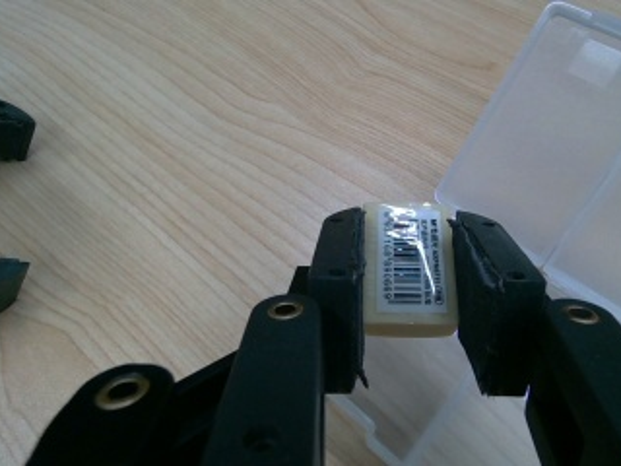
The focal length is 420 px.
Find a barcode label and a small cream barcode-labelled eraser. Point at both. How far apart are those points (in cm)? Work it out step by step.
Barcode label: at (410, 228), depth ≈ 10.4 cm
Small cream barcode-labelled eraser: at (410, 294), depth ≈ 9.4 cm
Difference in the image plane ≈ 1.5 cm
Depth difference = 10.4 - 9.4 = 1.0 cm
Distance = sqrt(difference in the image plane^2 + depth difference^2) = sqrt(1.5^2 + 1.0^2) = 1.8 cm
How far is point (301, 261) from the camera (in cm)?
15.4
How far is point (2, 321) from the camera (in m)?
0.14
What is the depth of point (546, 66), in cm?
13.2
